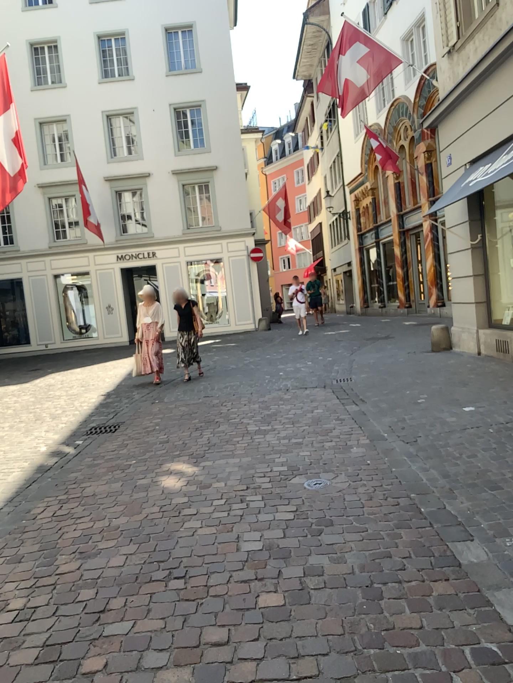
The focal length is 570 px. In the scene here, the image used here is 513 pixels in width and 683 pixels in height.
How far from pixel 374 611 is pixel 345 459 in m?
2.09

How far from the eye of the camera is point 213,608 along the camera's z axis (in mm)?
2426

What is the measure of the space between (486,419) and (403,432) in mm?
732

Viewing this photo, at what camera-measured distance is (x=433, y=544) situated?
288 cm

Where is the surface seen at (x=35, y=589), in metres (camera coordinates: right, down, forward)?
(-1.09, 1.22, 2.81)

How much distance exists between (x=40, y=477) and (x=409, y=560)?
3351mm

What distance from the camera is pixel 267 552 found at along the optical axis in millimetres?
2924

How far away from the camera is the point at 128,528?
3.40 m

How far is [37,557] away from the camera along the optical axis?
318 cm

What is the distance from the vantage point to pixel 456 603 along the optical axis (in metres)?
2.35

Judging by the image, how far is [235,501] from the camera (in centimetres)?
368

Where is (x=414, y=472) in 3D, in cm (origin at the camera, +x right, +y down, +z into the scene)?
(108, 92, 396)

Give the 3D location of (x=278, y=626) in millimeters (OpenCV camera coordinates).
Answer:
(80, 1132, 2260)

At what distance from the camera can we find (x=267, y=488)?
3.88 meters

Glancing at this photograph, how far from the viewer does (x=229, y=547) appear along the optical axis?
3.02 metres
